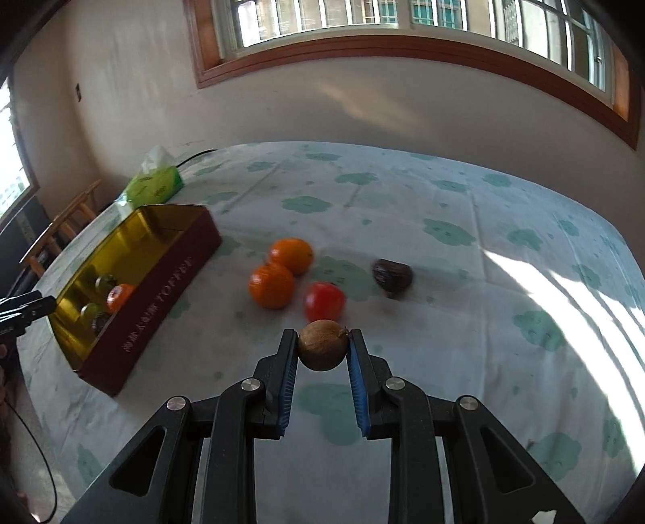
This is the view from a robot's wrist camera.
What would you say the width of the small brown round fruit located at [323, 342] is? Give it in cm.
Approximately 2.3 cm.

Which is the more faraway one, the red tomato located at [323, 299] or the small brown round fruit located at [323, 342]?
The red tomato is more distant.

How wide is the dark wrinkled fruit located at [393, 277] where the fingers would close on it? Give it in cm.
It measures about 3.3 cm.

